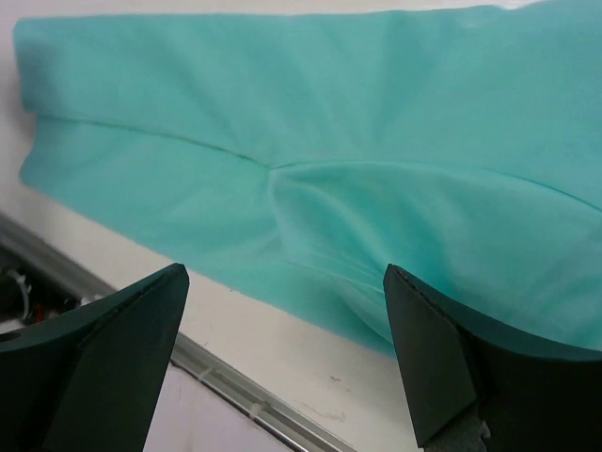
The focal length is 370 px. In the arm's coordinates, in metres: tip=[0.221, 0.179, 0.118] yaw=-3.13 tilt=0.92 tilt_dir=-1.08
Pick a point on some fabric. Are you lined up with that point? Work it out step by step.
Fabric: pixel (289, 155)
Where the gripper would land, going straight down: (376, 243)
Error right in the image ~ -0.067 m
Error up in the image ~ 0.059 m
Image right, in the arm's axes = (cos(yaw), sin(yaw)) = (cos(-3.13), sin(-3.13)) = (-1.000, -0.012)
Image up, in the arm's axes = (-sin(yaw), cos(yaw)) = (0.012, -1.000)
Move = error right * image right + error up * image up = -0.067 * (-1.000, -0.012) + 0.059 * (0.012, -1.000) = (0.068, -0.058) m
New position = tip + move = (0.221, 0.179) + (0.068, -0.058) = (0.289, 0.121) m
Distance to move = sqrt(0.068**2 + (-0.058)**2) = 0.089 m
Lined up (within 0.02 m)? 0.089 >= 0.02, so no
